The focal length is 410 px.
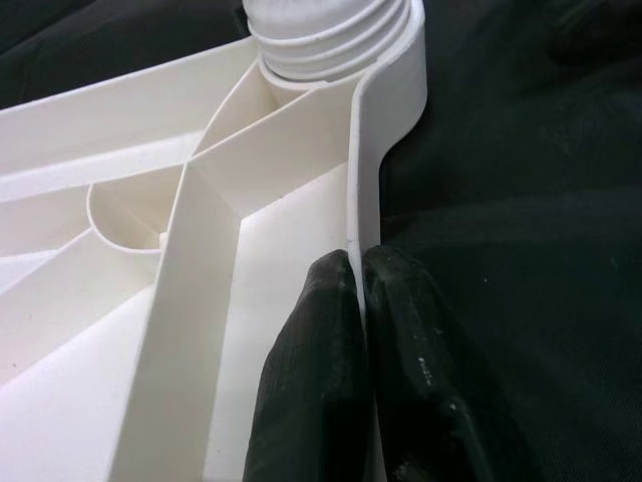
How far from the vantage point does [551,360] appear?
0.093 metres

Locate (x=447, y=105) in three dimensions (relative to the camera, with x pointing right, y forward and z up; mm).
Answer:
(43, 144, 47)

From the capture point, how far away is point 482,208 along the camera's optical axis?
12.1 centimetres

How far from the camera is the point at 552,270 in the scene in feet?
0.340

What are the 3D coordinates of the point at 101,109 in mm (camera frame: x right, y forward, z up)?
(-113, 206, 65)

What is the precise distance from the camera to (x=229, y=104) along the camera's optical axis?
0.504 ft

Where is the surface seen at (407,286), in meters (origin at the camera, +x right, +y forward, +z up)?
(0.014, 0.069, -0.008)

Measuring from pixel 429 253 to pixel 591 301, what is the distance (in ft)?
0.134

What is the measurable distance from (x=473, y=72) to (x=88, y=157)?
20.3 centimetres

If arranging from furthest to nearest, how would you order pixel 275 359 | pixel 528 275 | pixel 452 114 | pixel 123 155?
pixel 123 155 > pixel 452 114 > pixel 528 275 > pixel 275 359

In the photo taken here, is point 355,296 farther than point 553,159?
No

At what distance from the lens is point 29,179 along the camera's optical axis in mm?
235

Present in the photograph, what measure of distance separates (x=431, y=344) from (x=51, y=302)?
155 millimetres

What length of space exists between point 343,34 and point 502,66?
6.1 cm

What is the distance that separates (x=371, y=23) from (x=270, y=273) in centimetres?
8.5

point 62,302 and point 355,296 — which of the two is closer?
point 355,296

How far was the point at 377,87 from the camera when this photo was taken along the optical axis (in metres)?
0.125

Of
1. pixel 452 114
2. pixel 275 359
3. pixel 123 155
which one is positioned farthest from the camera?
pixel 123 155

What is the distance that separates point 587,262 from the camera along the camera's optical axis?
10.2 centimetres

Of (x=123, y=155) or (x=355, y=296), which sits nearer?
(x=355, y=296)

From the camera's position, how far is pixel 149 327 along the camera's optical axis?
0.112 meters

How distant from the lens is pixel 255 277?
0.478 feet

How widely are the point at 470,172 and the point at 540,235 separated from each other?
30 mm
